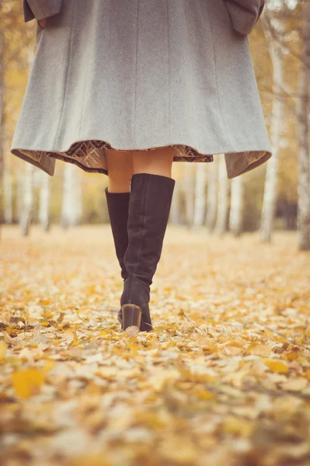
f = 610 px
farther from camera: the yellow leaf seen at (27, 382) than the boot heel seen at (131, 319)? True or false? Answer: false
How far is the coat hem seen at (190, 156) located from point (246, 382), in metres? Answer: I get 0.765 metres.
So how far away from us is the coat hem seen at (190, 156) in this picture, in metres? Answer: I'd say 1.869 metres.
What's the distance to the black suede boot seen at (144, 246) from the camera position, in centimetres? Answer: 169.6 centimetres from the camera.
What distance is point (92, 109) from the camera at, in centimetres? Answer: Maybe 160.5 centimetres.
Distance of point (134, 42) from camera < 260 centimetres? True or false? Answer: true
